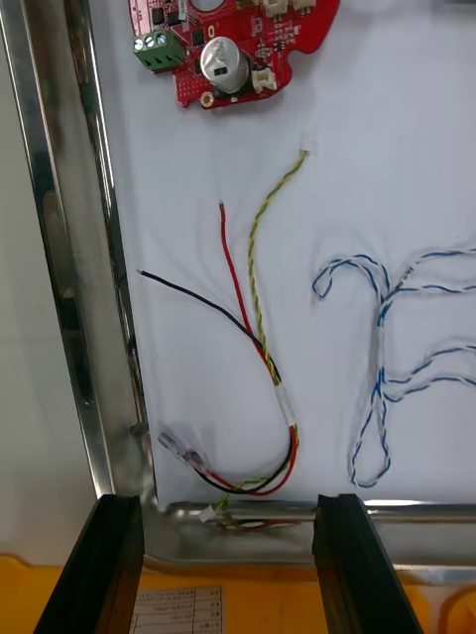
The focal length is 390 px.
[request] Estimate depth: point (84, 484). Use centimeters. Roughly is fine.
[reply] about 24 cm
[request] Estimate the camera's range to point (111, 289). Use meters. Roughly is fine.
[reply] about 0.19 m
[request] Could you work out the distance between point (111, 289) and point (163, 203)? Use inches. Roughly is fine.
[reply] about 2 in
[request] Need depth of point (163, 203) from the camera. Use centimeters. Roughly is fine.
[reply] about 19 cm
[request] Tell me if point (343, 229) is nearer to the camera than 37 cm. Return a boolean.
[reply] true
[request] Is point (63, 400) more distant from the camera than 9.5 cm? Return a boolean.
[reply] true
